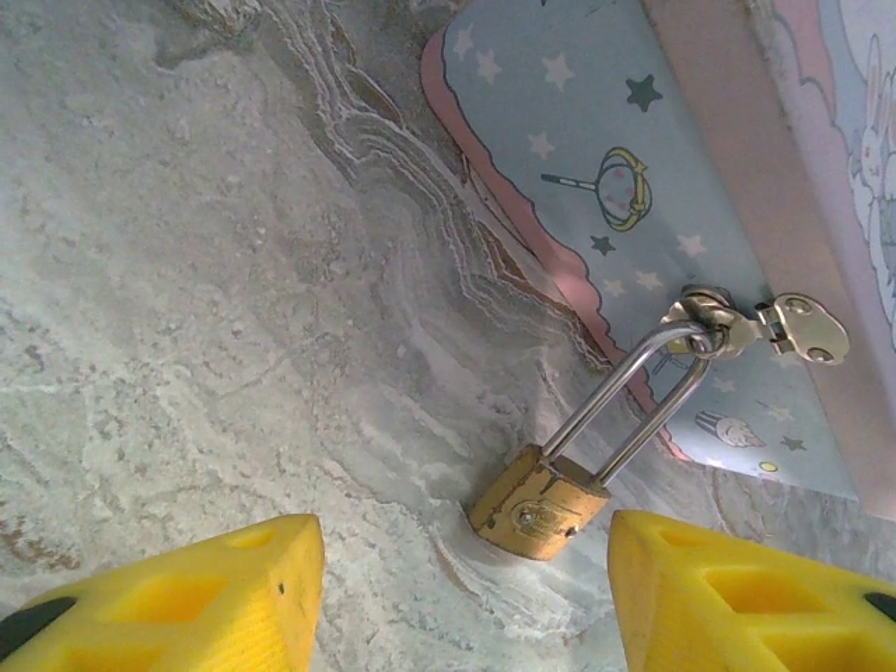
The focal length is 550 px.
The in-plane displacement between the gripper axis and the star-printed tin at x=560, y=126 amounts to 0.020 meters right and 0.062 meters up.
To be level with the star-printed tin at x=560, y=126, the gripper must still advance 0.051 meters.
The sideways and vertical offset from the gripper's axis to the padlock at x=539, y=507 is 0.019 meters right and 0.024 meters down.
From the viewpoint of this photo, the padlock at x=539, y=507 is 0.134 meters away.
